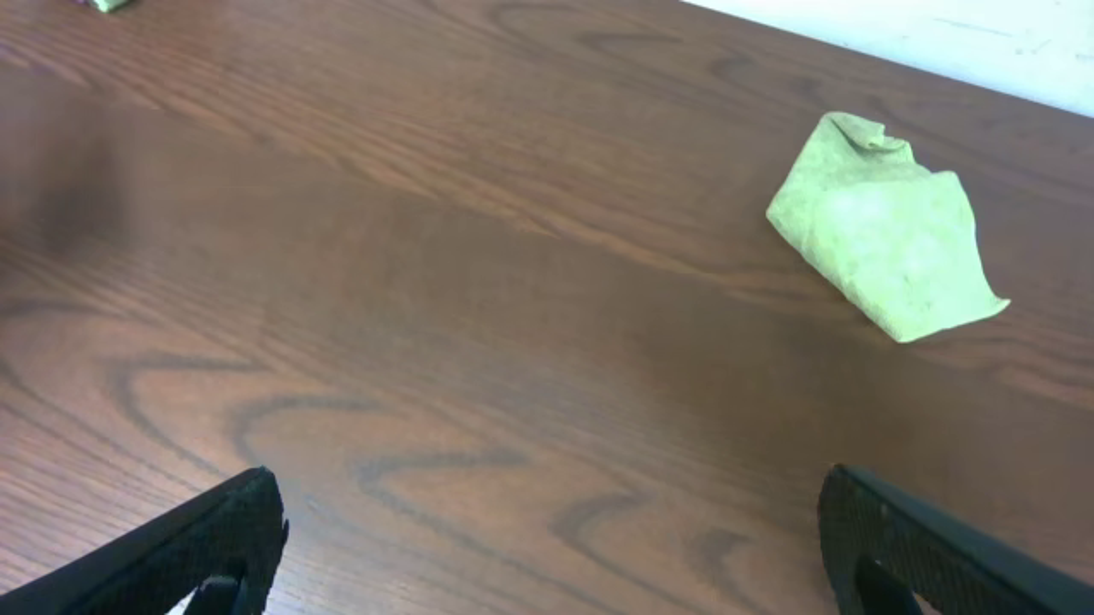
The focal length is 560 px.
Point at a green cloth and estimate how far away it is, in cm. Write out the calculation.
Position in the image: (872, 214)
Endpoints: (804, 148), (988, 315)
Apparent size = sqrt((988 - 804)^2 + (315 - 148)^2) = 248 px
Actual size: about 20.8 cm
Distance from the camera = focal length * actual size / apparent size = 560 * 20.8 / 248 = 47.0 cm
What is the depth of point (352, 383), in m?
0.40
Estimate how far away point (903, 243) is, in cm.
45.7
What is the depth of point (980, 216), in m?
0.51
